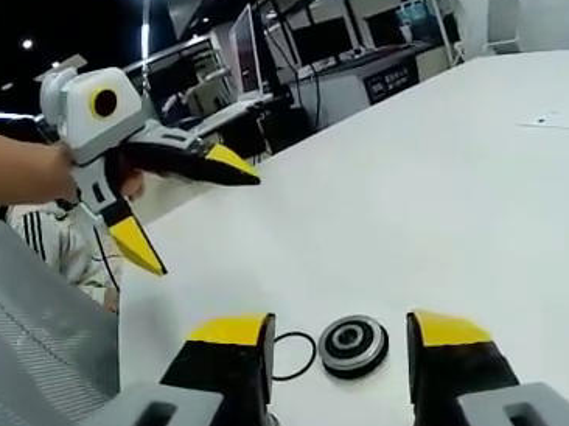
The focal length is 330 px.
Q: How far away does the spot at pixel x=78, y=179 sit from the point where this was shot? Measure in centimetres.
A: The estimated depth of the spot at pixel x=78, y=179 from the camera is 23.7 centimetres.
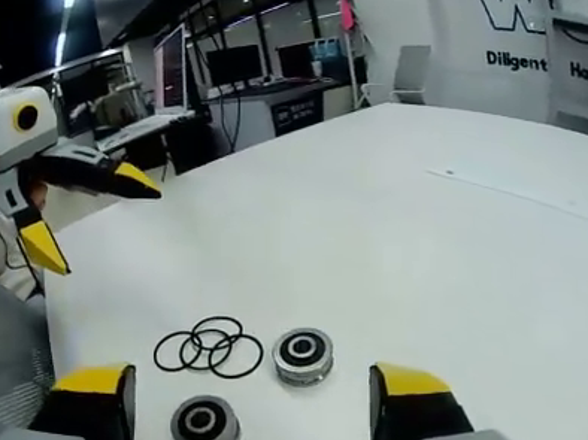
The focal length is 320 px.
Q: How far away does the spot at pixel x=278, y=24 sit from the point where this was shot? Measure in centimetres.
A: The estimated depth of the spot at pixel x=278, y=24 from the camera is 358.5 centimetres.
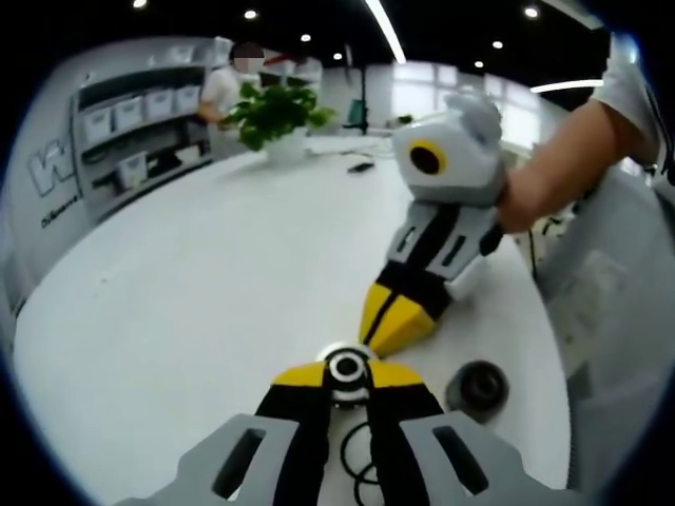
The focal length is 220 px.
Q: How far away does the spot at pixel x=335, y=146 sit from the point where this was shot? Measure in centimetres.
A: The estimated depth of the spot at pixel x=335, y=146 from the camera is 100.0 centimetres.
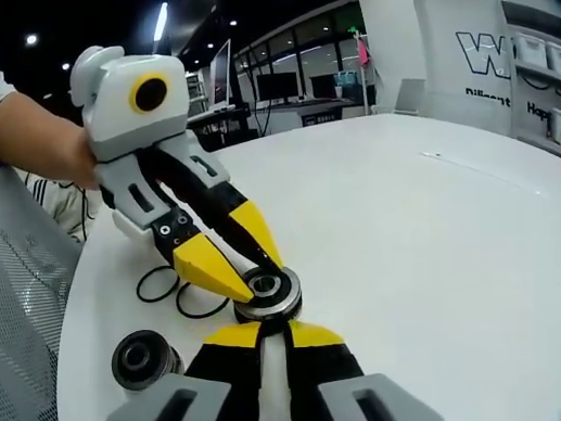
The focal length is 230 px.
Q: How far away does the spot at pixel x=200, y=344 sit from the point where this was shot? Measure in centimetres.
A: The estimated depth of the spot at pixel x=200, y=344 from the camera is 11.8 centimetres.
